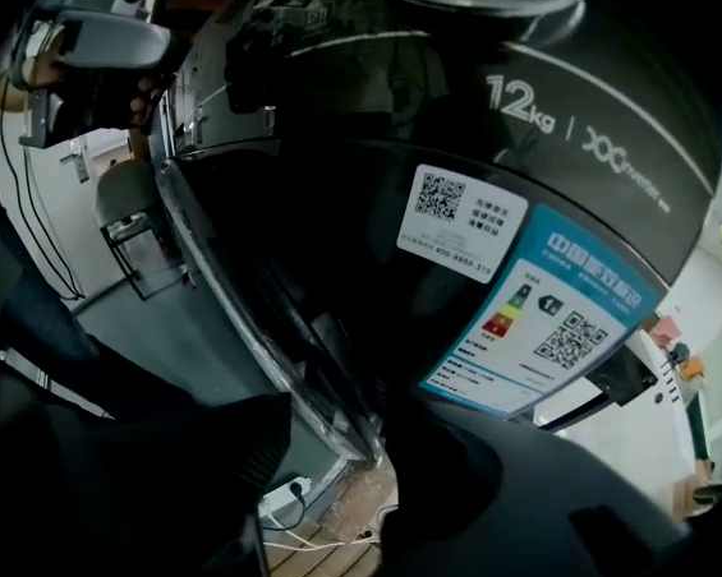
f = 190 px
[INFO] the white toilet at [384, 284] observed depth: no white toilet visible
